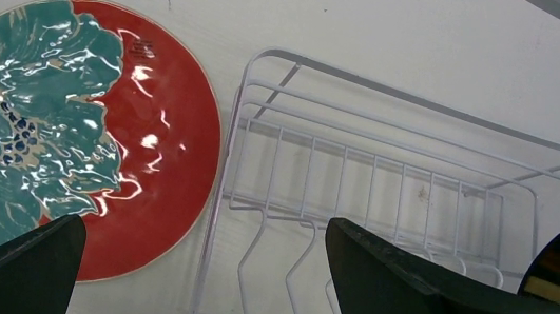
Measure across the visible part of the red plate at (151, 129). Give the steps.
Actual size ≈ 18.6 cm
Edge pixels: (145, 18), (150, 261)
Apparent size = √((150 − 145)² + (261 − 18)²) = 243 px
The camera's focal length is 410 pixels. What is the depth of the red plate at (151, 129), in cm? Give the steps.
Depth = focal length × actual size ÷ apparent size = 410 × 18.6 ÷ 243 = 31.4 cm
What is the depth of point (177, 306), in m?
0.323
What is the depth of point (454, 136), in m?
0.404
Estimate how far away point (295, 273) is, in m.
0.349
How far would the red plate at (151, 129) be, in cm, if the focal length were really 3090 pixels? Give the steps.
Depth = focal length × actual size ÷ apparent size = 3090 × 18.6 ÷ 243 = 236.5 cm
